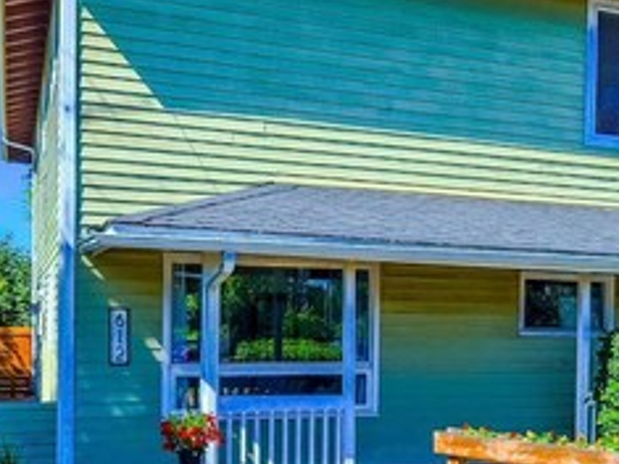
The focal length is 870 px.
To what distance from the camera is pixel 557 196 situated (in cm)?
1067

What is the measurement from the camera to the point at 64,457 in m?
8.21

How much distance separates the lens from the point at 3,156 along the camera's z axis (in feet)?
70.1

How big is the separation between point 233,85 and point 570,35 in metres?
4.27

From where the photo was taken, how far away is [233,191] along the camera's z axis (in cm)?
939

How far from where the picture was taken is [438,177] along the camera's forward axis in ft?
33.9

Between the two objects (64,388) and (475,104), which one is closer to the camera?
(64,388)

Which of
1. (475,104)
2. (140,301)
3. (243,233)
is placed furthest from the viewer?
(475,104)

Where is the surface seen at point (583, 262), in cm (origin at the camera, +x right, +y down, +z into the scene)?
(265, 30, 826)

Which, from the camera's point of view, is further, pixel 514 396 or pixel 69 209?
pixel 514 396

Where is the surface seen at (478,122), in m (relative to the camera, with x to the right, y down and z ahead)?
(2.02, -1.27, 10.49)

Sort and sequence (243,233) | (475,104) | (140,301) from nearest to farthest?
(243,233), (140,301), (475,104)

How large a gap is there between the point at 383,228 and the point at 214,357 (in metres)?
1.96

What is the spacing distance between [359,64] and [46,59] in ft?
17.7

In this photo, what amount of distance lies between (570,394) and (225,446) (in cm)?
459

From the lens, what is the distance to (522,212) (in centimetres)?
992

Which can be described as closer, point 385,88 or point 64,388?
point 64,388

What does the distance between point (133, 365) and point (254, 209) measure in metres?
1.99

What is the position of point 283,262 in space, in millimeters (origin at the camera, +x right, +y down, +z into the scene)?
(-253, 331, 8948)

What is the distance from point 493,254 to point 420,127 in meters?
2.77

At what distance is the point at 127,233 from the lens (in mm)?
7262

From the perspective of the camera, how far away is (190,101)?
30.7ft

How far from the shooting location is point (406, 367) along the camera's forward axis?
32.6ft
